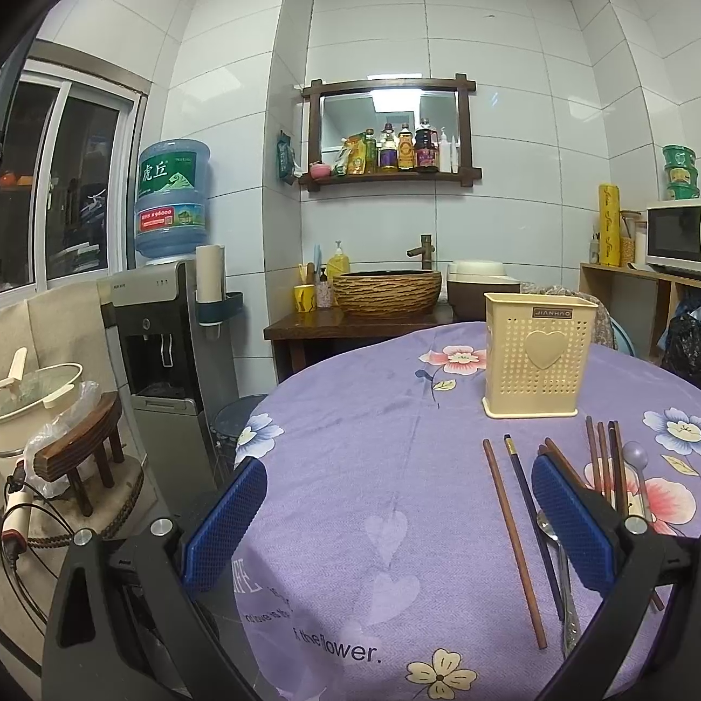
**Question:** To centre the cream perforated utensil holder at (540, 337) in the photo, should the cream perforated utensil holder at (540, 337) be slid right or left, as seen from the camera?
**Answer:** Left.

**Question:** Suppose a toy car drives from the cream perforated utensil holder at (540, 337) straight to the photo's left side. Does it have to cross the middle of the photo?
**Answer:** Yes.

